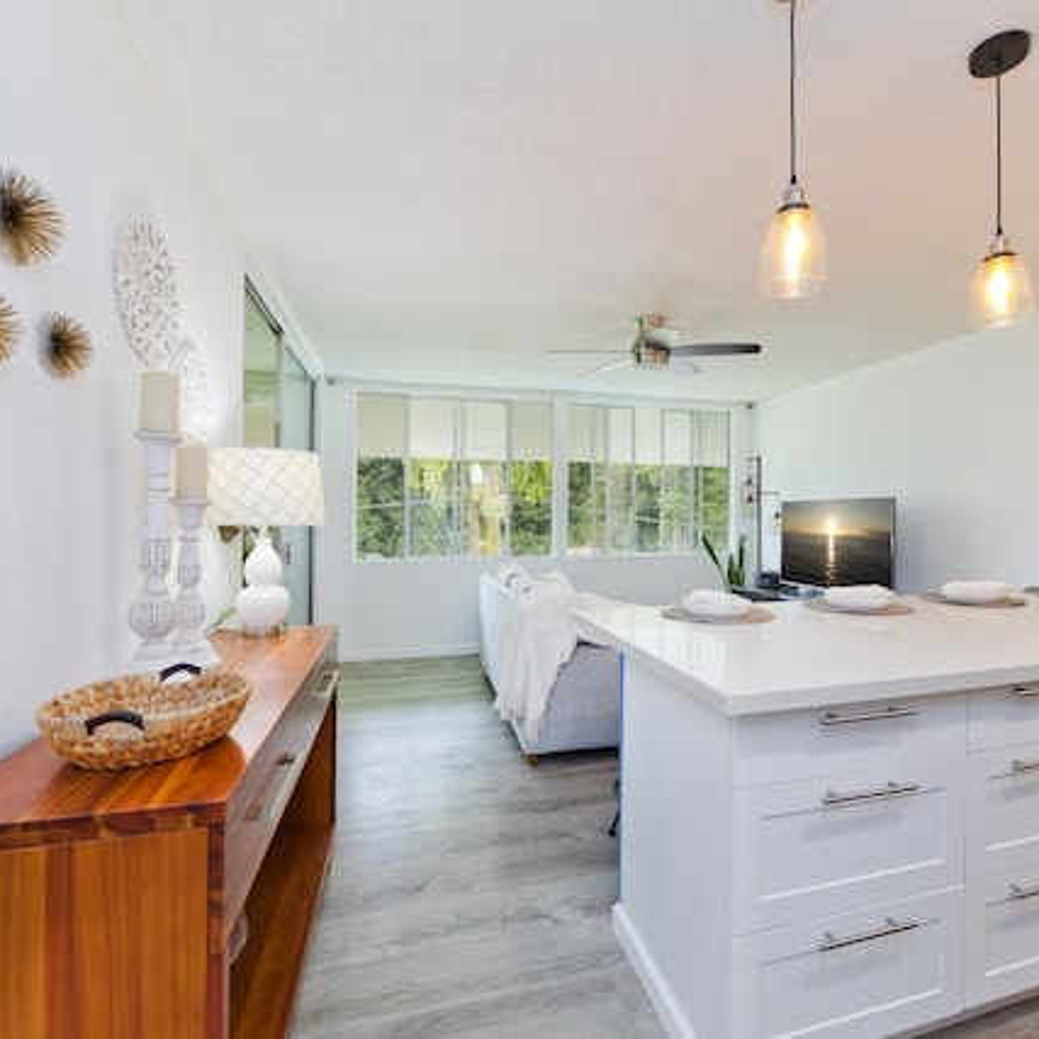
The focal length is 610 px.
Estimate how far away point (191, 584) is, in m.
1.446
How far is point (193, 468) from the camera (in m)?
1.438
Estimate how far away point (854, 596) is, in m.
2.047
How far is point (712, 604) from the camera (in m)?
1.843
